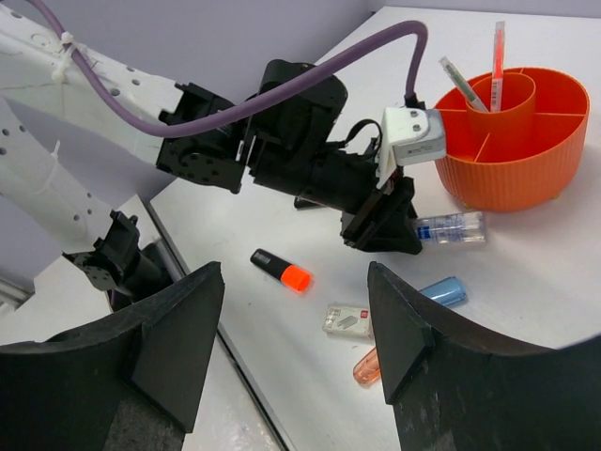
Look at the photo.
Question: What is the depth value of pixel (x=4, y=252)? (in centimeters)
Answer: Approximately 69.9 cm.

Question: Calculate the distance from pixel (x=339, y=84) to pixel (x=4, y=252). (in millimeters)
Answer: Approximately 749 mm.

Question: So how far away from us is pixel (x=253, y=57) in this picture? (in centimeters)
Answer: Approximately 80.1 cm.

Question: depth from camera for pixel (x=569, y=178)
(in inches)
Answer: Approximately 14.5 in.

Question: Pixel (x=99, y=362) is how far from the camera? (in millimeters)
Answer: Approximately 62 mm.

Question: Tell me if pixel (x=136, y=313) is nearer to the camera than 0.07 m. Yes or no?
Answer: No.

